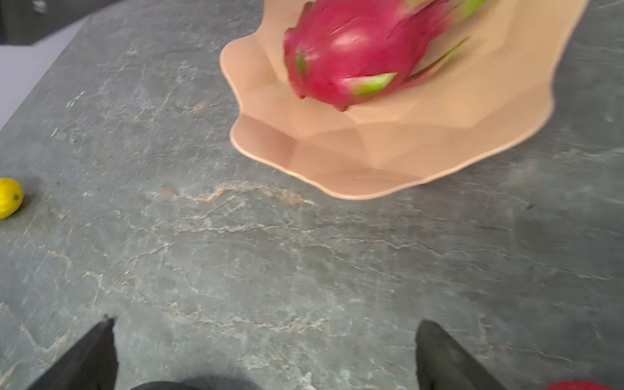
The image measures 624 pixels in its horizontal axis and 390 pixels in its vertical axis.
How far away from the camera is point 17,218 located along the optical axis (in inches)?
16.48

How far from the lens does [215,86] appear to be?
38.5 cm

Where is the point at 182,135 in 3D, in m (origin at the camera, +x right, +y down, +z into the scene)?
(-0.147, -0.063, 0.372)

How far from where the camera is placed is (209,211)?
32.2 centimetres

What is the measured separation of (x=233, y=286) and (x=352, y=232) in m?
0.105

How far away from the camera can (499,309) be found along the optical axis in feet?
0.756

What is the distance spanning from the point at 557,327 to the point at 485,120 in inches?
4.48

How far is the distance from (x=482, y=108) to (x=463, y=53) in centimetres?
5.9

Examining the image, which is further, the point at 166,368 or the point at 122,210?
the point at 122,210

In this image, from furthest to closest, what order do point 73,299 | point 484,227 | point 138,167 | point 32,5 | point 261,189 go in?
point 138,167 > point 73,299 > point 261,189 > point 484,227 > point 32,5

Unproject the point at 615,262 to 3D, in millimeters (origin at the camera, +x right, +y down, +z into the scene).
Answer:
(164, 32, 222)

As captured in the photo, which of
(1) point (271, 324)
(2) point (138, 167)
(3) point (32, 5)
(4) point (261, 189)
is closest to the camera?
(3) point (32, 5)

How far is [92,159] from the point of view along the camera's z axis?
0.413 metres

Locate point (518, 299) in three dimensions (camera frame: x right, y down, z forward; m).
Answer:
(0.117, 0.054, 0.230)

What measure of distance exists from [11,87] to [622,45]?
827 millimetres

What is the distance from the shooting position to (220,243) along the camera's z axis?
1.006 ft

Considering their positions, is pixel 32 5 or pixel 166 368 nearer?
pixel 32 5

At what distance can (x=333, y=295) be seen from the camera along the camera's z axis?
26.1 centimetres

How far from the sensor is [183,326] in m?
0.289

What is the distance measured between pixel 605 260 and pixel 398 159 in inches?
4.69

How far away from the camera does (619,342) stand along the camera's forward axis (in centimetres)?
21.1

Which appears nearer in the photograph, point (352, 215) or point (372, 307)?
point (372, 307)

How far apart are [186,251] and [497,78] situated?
278 mm
